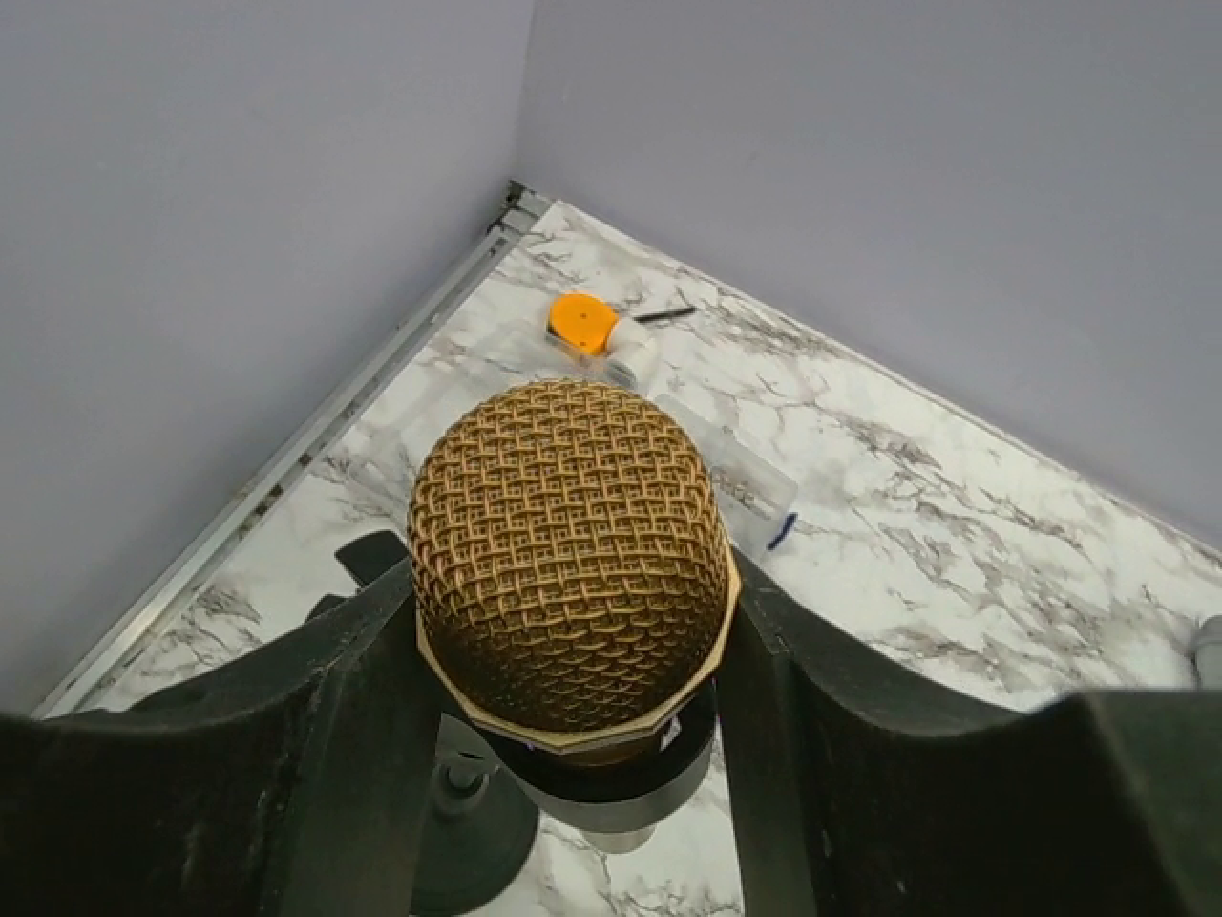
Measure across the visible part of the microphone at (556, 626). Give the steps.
Physical size ≈ 5.1 cm
Opposite edges: (459, 704), (714, 500)
Size in the image = √((714 - 459)² + (704 - 500)²) = 327 px
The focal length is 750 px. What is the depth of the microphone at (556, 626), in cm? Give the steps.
Depth = focal length × physical size / size in the image = 750 × 5.1 / 327 = 11.7 cm
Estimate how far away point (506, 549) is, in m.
0.111
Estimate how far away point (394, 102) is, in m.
0.494
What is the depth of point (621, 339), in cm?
62.0
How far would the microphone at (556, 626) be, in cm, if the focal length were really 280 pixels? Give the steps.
Depth = focal length × physical size / size in the image = 280 × 5.1 / 327 = 4.4 cm
